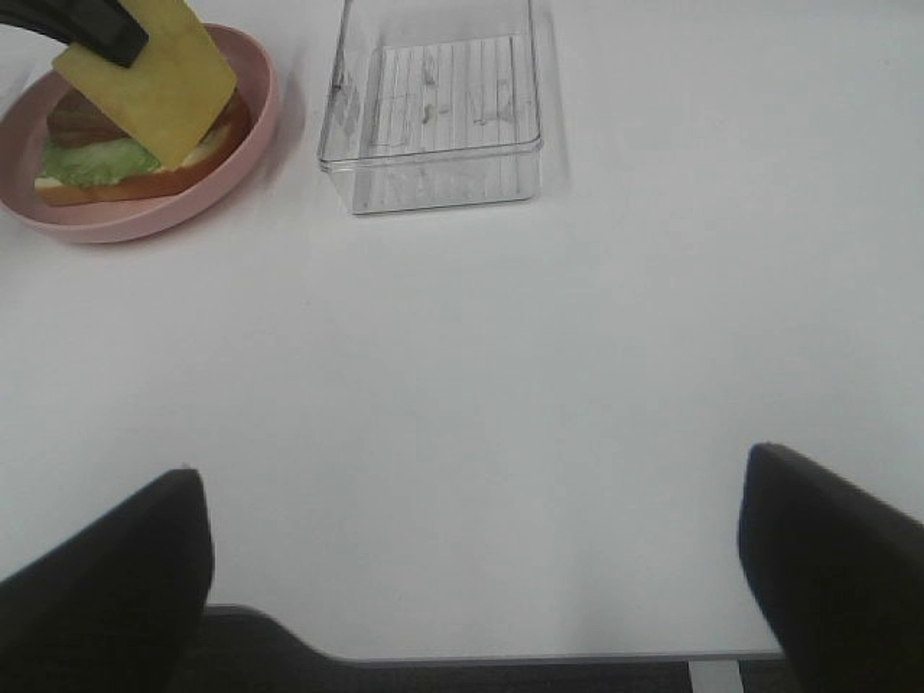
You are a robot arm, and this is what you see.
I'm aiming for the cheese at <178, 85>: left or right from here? left
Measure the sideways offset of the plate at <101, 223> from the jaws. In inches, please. 8.3 to the left
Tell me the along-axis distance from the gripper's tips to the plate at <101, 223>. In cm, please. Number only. 33.5
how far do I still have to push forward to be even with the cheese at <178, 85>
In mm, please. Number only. 368
